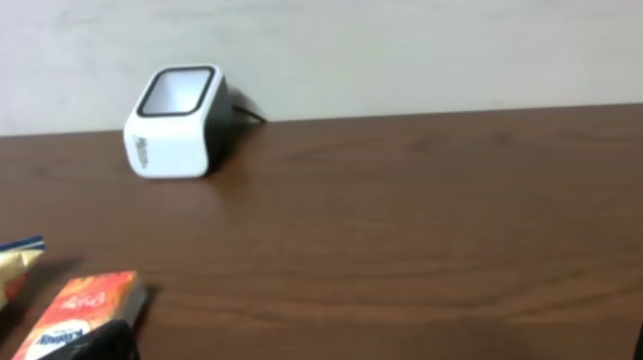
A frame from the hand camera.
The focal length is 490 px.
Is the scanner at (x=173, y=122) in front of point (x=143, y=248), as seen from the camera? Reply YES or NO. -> NO
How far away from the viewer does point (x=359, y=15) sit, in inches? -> 21.5 inches
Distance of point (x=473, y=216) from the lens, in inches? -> 15.4 inches
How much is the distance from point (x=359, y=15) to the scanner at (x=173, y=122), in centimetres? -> 23.1 centimetres
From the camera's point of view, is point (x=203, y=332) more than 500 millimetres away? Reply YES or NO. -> NO
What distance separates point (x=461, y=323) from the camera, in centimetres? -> 29.8 centimetres
